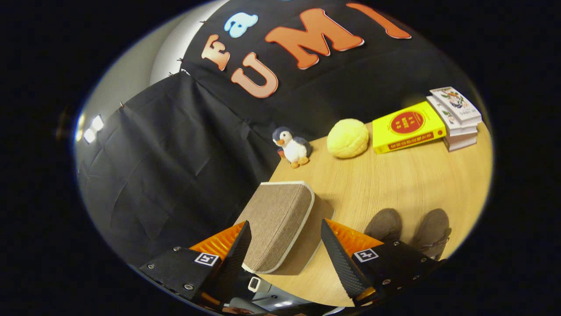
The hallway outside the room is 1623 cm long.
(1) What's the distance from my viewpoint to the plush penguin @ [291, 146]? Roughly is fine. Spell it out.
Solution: sixty-seven centimetres
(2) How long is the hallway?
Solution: The hallway is 1623 cm long.
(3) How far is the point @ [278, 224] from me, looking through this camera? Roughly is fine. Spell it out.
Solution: twenty-seven centimetres
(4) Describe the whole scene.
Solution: A gripper with orange and black fingers reaches over a wooden surface holding a penguin toy, a fuzzy yellow ball, a bright yellow box-like item, some books and a pair of brown shoes. A brown fabric-covered object with pale edges sits near the fingers. Behind it all hangs black cloth with large colourful letters.
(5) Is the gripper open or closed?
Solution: It is open.
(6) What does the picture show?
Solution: A fisheye view from a gripper shows a wooden tabletop with assorted objects in front of a black cloth backdrop.
